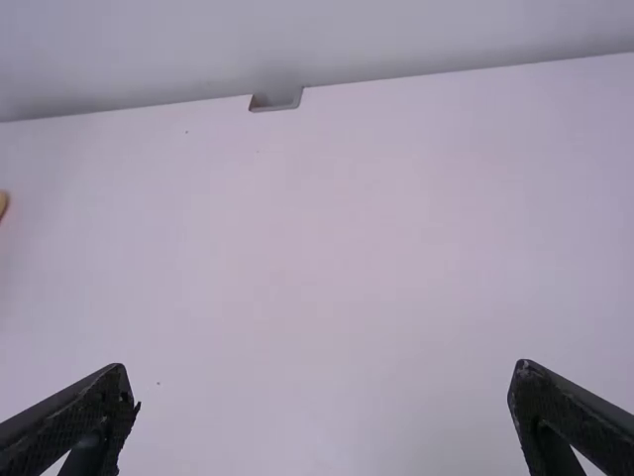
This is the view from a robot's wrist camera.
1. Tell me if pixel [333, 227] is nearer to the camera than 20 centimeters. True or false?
False.
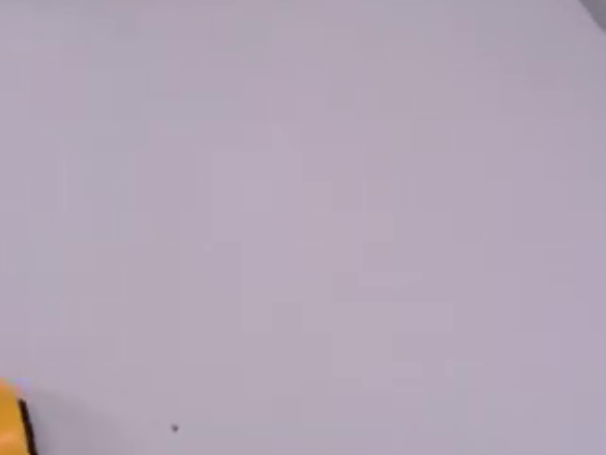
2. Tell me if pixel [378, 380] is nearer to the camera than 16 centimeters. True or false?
False.
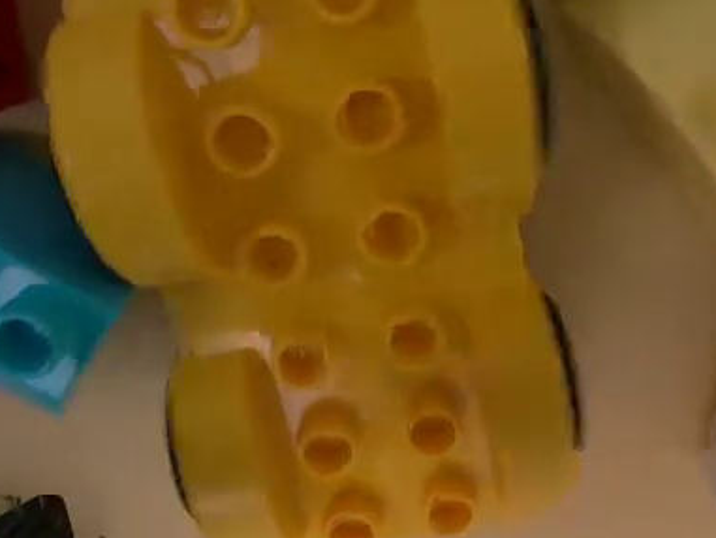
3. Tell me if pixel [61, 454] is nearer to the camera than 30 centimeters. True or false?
True.
